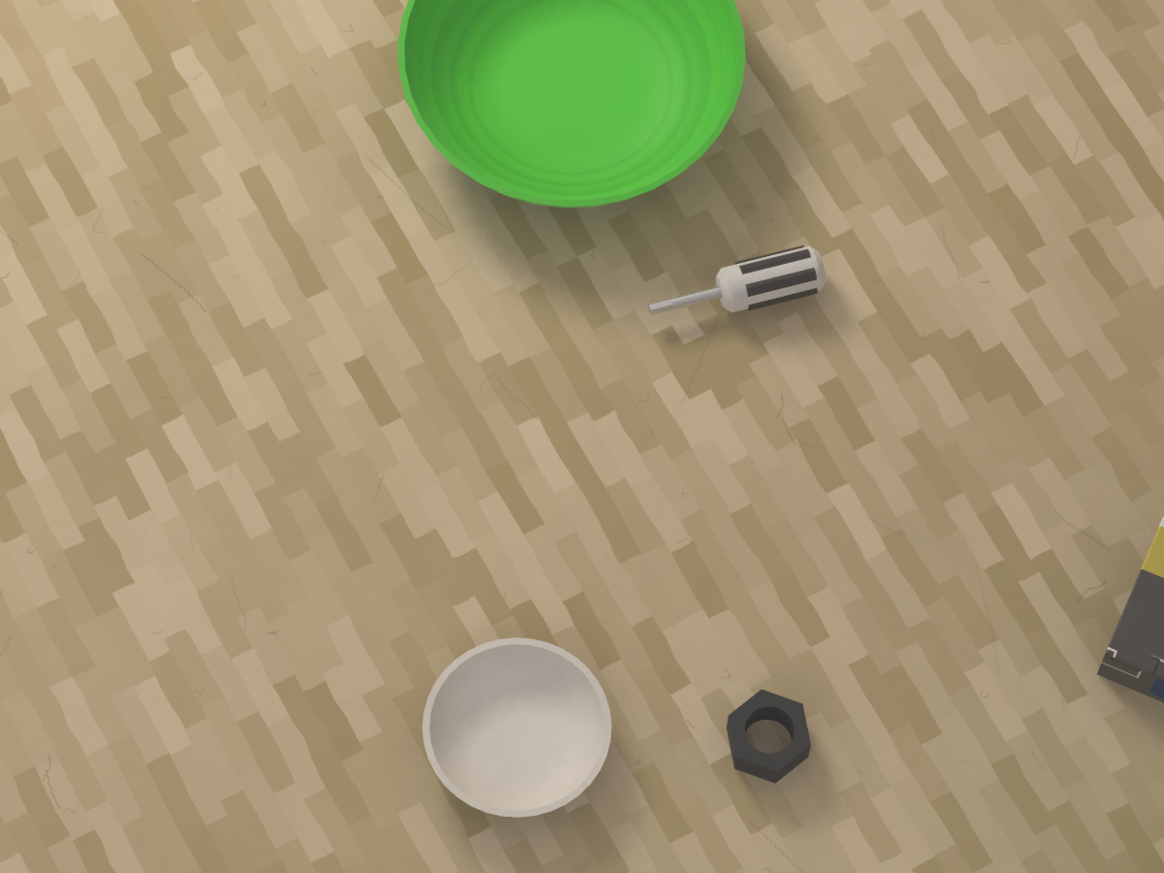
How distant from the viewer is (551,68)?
5.777ft

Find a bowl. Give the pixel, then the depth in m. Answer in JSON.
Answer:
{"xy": [571, 90], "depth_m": 1.756}

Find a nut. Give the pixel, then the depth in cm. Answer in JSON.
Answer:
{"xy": [780, 714], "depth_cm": 163.3}

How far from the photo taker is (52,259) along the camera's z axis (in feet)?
5.655

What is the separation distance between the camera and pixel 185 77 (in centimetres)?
176.1

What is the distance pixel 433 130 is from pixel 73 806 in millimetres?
342

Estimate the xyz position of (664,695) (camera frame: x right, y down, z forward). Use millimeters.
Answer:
(36, 111, 1647)

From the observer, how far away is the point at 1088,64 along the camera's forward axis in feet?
5.808

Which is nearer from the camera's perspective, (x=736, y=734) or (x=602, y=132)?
(x=736, y=734)

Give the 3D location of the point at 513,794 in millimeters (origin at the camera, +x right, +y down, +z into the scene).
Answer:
(-29, 151, 1623)

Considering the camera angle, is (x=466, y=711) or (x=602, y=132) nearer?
(x=466, y=711)

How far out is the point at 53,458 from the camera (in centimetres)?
168.6

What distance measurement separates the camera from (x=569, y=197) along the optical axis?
1.717 m

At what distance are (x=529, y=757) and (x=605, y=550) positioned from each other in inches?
3.99

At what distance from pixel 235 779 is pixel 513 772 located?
118 millimetres

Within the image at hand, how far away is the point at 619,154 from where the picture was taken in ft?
5.721

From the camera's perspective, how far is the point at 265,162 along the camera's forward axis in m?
1.744

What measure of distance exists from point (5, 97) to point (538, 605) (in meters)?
0.347
